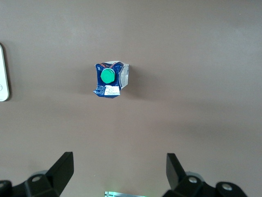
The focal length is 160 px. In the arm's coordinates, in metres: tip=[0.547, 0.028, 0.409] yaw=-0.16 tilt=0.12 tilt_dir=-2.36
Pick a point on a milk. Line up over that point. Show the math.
Milk: pixel (109, 79)
Where the gripper would land: (136, 91)
Gap right in the image ≈ -0.052 m
Gap up in the image ≈ 0.060 m
Image right, in the arm's axes = (cos(yaw), sin(yaw)) = (cos(-0.16), sin(-0.16)) = (0.987, -0.159)
Image up, in the arm's axes = (-sin(yaw), cos(yaw)) = (0.159, 0.987)
Move = gap right × image right + gap up × image up = -0.052 × (0.987, -0.159) + 0.060 × (0.159, 0.987) = (-0.042, 0.067) m
Target = tip + move = (0.547, 0.028) + (-0.042, 0.067) = (0.505, 0.095) m
Distance to move = √((-0.042)² + 0.067²) = 0.079 m
Lined up already (within 0.02 m)? 0.079 ≥ 0.02, so no
